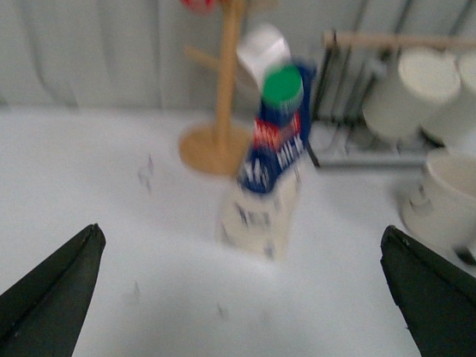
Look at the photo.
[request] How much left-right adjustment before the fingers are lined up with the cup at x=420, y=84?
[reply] About 9.7 inches to the right, I think.
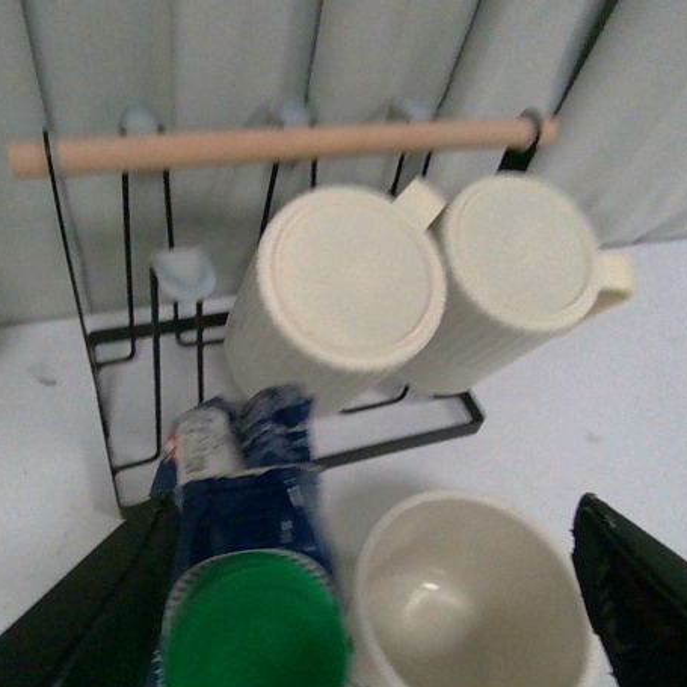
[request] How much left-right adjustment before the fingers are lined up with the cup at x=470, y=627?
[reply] About 2.9 inches to the right, I think.
